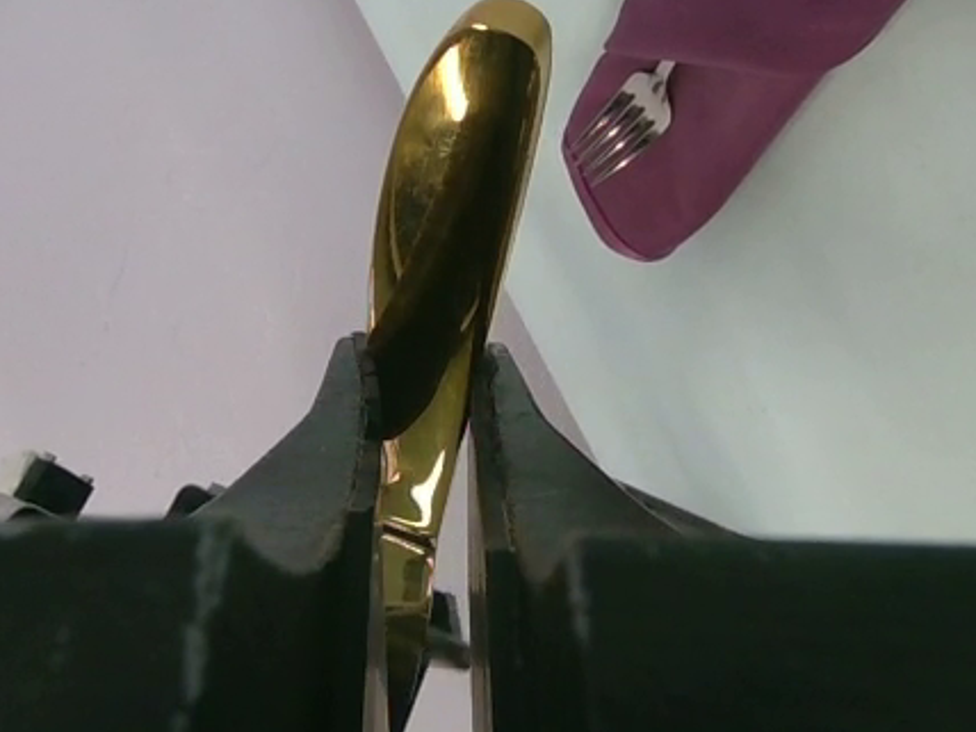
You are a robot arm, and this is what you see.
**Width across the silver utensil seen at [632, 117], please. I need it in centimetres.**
2.5

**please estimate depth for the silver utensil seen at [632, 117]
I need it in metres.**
0.382

